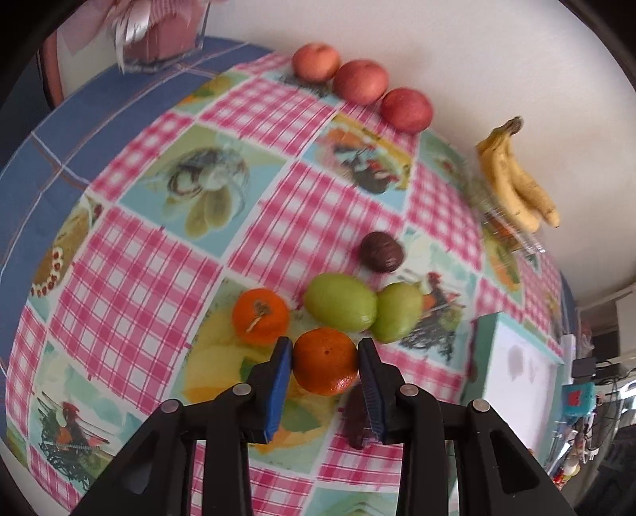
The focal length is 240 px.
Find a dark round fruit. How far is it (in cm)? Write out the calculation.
Pixel: (381, 251)
Edges: (364, 237), (396, 269)
Span in the image = sqrt((396 - 364)**2 + (269 - 237)**2) = 45 px
Actual span ~ 3.7 cm
Distance = focal length * actual span / span in the image = 240 * 3.7 / 45 = 19.7 cm
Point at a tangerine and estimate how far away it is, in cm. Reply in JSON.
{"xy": [325, 355], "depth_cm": 11.3}
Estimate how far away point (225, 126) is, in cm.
20.2
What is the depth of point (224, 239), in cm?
17.4
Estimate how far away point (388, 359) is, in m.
0.19
